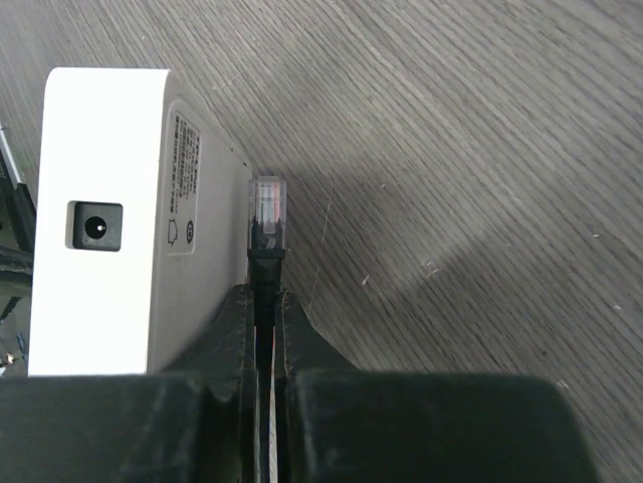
Q1. Guess how far the point at (461, 364) is from the lens. Give it in mm. Answer in a sentence.
A1. The range from the camera to the point at (461, 364) is 130 millimetres.

Q2. Find the distance between the point at (481, 165) and the camera. Give it in mm. Answer in a sentence.
A2. In camera coordinates, the point at (481, 165) has a depth of 128 millimetres.

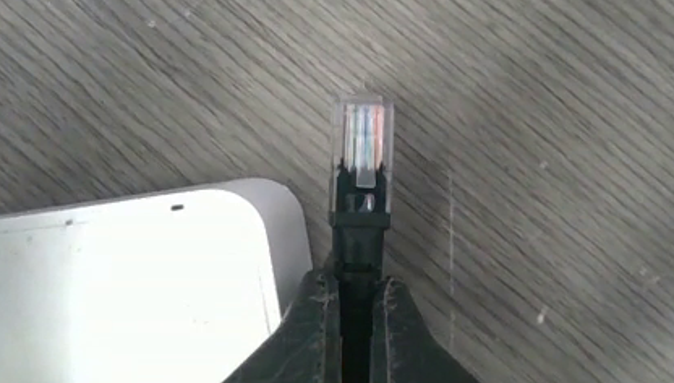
Q3. Guess how far the point at (230, 93) is from the lens. Give it in mm. Answer in a sentence.
A3. The range from the camera to the point at (230, 93) is 158 millimetres.

Q4. Find the distance between the point at (18, 380) and the camera. Give it in mm. Answer in a sentence.
A4. In camera coordinates, the point at (18, 380) has a depth of 156 millimetres.

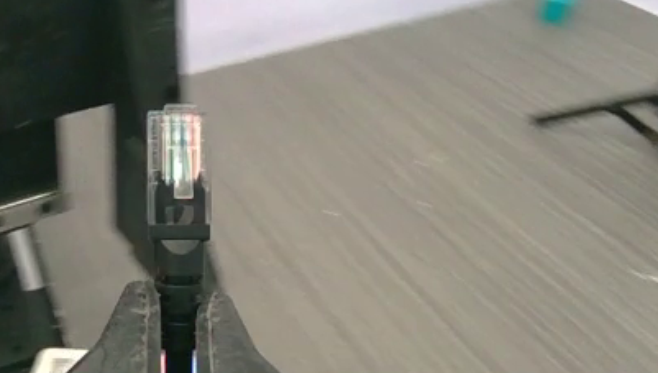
Q5. Guess how far the point at (176, 196) is from the lens. Give it in mm. Answer in a sentence.
A5. The range from the camera to the point at (176, 196) is 128 millimetres.

Q6. Find the distance between the point at (69, 64) and the camera. Give it in mm. Answer in a sentence.
A6. In camera coordinates, the point at (69, 64) has a depth of 217 millimetres.

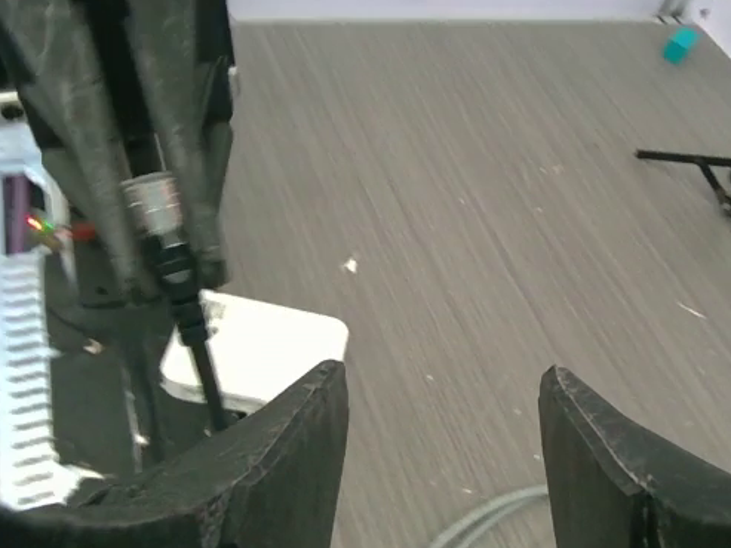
Q7. Guess how far the point at (415, 437) is from the lens. Give it in mm. Answer in a sentence.
A7. The range from the camera to the point at (415, 437) is 411 millimetres.

Q8. Find the distance between the point at (644, 172) and the camera. Give it in mm. Answer in a sentence.
A8. In camera coordinates, the point at (644, 172) has a depth of 618 millimetres.

